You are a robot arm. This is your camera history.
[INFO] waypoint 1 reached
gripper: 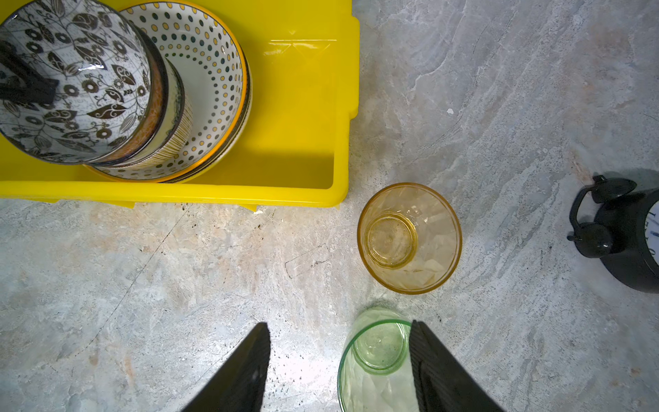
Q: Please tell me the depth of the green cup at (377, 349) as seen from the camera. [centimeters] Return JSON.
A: {"answer_cm": 25}
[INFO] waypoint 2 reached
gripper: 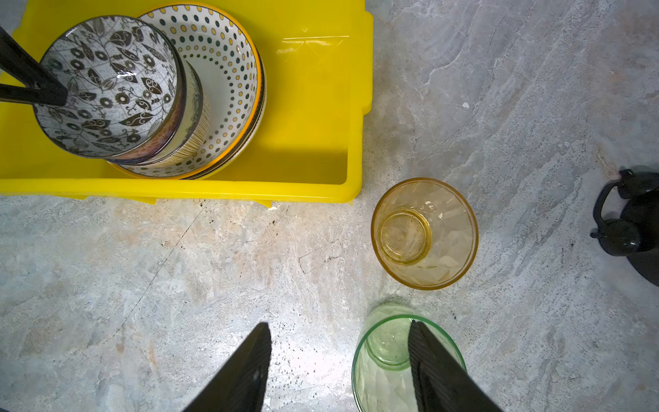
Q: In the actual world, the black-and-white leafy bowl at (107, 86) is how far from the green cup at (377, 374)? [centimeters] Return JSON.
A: {"answer_cm": 39}
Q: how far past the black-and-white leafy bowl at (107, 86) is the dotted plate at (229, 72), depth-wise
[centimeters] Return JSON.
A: {"answer_cm": 6}
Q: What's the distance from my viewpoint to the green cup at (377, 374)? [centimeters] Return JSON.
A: {"answer_cm": 25}
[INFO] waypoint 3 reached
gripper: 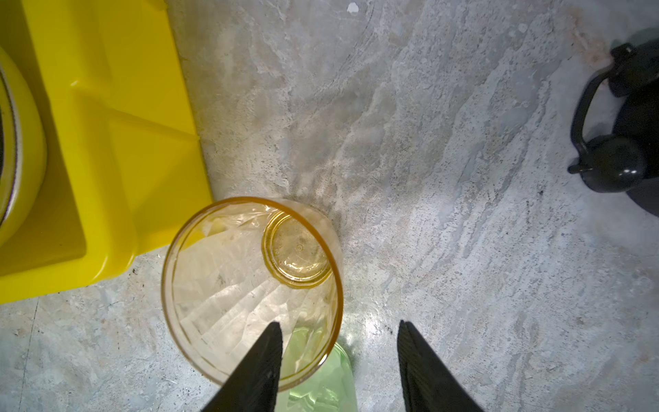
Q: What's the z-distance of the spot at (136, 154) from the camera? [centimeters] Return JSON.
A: {"answer_cm": 12}
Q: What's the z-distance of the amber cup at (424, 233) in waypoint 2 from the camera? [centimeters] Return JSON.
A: {"answer_cm": 27}
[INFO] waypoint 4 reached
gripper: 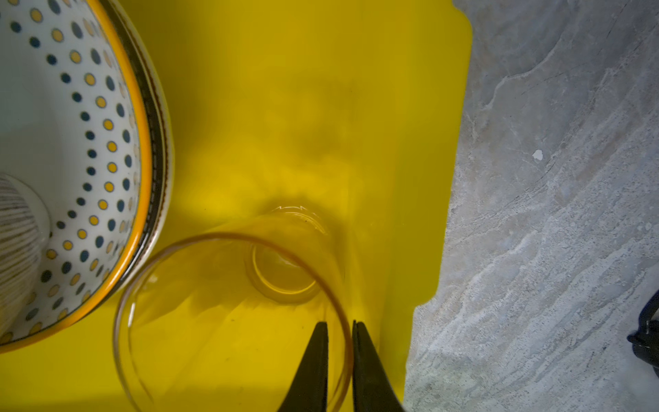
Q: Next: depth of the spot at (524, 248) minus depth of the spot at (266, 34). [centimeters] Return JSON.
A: {"answer_cm": 5}
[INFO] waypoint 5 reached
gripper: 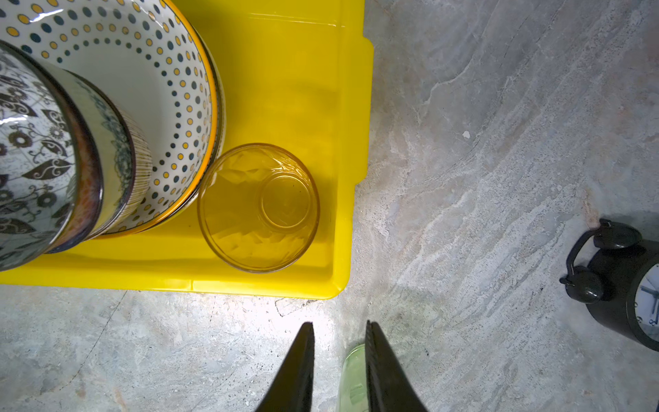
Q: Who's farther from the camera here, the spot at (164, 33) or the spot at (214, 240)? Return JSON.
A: {"answer": "spot at (164, 33)"}
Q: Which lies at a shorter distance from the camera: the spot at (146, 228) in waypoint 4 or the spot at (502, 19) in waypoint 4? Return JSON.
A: {"answer": "spot at (146, 228) in waypoint 4"}
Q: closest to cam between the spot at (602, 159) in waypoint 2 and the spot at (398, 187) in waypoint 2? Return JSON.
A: {"answer": "spot at (398, 187) in waypoint 2"}
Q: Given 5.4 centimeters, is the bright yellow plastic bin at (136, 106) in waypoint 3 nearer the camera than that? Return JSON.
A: {"answer": false}
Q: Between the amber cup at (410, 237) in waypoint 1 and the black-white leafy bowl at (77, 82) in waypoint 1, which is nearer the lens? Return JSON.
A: {"answer": "black-white leafy bowl"}
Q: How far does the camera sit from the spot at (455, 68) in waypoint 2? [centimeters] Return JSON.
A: {"answer_cm": 30}
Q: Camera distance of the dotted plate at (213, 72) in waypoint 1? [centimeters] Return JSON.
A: {"answer_cm": 28}
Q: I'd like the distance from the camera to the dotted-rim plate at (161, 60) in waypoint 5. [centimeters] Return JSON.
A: {"answer_cm": 21}
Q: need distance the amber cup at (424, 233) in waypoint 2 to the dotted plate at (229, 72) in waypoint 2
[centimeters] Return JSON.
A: {"answer_cm": 30}
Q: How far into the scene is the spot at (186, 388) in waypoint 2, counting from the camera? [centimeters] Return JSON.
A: {"answer_cm": 26}
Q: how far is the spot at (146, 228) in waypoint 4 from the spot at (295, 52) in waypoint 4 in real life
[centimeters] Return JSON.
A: {"answer_cm": 13}
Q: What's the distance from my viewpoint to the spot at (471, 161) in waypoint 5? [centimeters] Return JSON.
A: {"answer_cm": 26}
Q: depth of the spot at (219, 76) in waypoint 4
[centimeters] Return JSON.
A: {"answer_cm": 15}
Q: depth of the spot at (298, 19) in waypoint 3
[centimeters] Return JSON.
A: {"answer_cm": 18}
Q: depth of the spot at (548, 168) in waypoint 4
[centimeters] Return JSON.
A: {"answer_cm": 18}
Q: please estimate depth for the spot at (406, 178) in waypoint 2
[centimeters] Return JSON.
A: {"answer_cm": 28}
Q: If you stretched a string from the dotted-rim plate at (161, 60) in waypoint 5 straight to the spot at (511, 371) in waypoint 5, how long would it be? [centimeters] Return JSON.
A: {"answer_cm": 48}
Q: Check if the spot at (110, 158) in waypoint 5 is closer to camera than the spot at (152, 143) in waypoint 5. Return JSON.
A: {"answer": true}
